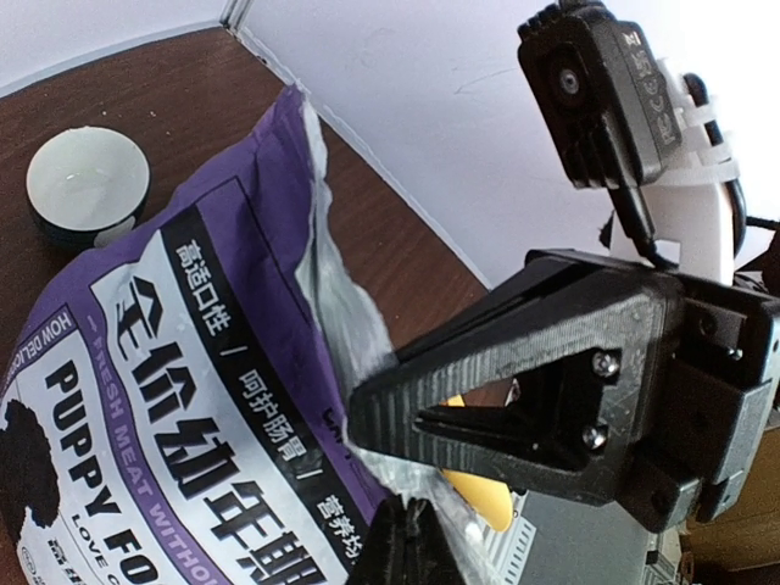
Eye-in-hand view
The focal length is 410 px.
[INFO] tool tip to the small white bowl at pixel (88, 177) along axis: 245 mm.
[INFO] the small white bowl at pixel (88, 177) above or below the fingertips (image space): Above.
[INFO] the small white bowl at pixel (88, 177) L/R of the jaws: Left.
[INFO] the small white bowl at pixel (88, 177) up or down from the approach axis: Up.
